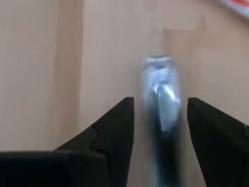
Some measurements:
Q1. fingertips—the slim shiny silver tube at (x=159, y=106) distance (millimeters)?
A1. 2 mm

